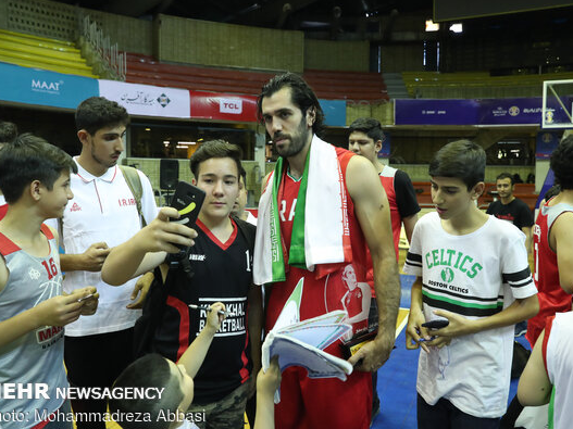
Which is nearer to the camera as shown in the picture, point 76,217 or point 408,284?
point 76,217

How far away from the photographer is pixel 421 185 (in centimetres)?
1894

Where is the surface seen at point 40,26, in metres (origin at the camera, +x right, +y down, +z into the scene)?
(-8.20, -6.28, 14.76)

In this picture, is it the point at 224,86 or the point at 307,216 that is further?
the point at 224,86

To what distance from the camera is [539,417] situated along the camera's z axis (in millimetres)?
1850

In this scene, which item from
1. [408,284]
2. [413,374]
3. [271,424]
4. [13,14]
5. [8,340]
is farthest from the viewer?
[13,14]

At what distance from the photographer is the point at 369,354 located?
1779mm

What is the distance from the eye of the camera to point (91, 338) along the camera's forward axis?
91.1 inches

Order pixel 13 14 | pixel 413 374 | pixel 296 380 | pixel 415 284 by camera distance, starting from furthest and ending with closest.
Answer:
1. pixel 13 14
2. pixel 413 374
3. pixel 415 284
4. pixel 296 380

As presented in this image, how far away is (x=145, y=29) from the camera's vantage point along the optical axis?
17.5 metres

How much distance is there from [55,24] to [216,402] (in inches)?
668

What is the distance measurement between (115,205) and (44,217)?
619mm

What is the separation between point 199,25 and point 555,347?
18.9 metres

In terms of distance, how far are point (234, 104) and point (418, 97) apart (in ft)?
27.9

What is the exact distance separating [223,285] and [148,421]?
2.31ft

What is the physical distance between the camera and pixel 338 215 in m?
1.84

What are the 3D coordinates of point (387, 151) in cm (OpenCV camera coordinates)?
(462, -288, 1969)

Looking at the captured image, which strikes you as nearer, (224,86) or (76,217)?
(76,217)

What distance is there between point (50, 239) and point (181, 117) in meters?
13.0

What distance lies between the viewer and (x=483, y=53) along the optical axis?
22.0 meters

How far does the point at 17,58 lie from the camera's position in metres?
12.4

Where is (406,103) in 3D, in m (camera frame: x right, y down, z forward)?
(4.96, -4.60, 17.87)

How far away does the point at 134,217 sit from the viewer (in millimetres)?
2441
